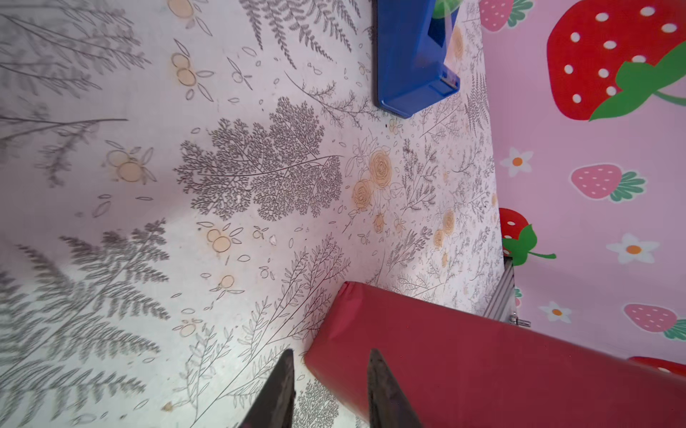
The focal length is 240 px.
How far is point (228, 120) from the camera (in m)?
0.161
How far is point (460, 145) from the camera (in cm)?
40.4
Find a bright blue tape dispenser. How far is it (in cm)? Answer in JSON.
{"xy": [415, 24], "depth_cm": 21.6}
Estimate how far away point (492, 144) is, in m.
0.509
